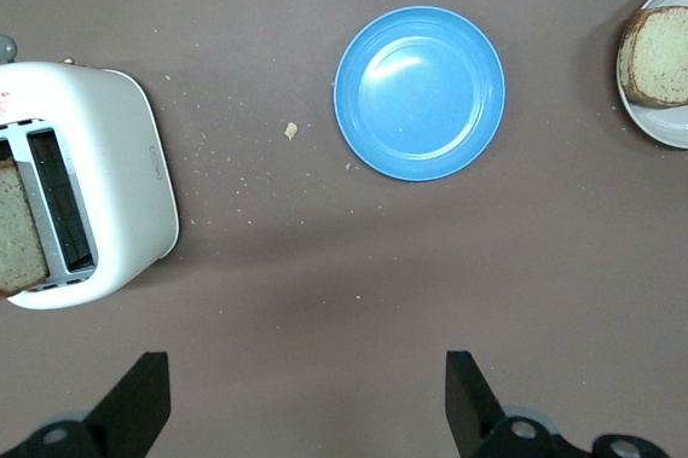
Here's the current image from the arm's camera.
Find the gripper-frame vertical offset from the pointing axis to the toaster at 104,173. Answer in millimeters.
49 up

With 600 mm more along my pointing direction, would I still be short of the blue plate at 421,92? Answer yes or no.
no

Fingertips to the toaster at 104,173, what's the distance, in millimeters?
328

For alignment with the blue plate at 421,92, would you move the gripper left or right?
right

